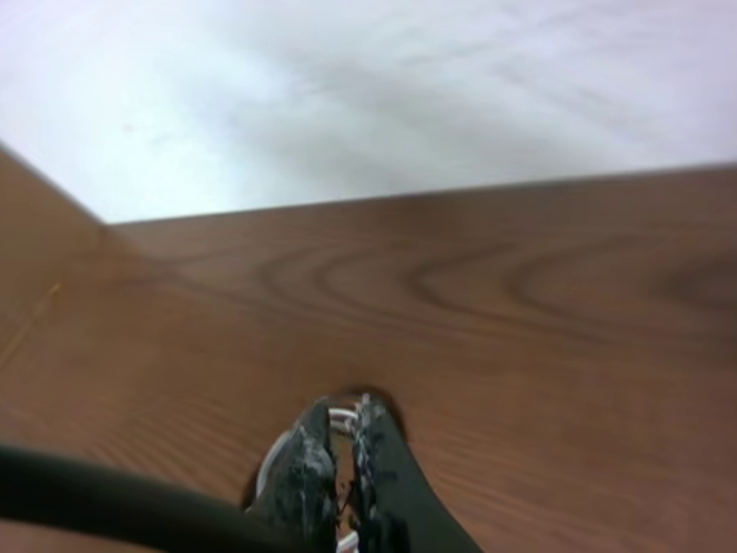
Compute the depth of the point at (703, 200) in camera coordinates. Looks like 36.3cm.
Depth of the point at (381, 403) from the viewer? It's 39.1cm away.
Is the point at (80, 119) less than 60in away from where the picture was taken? yes
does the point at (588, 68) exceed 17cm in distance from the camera yes
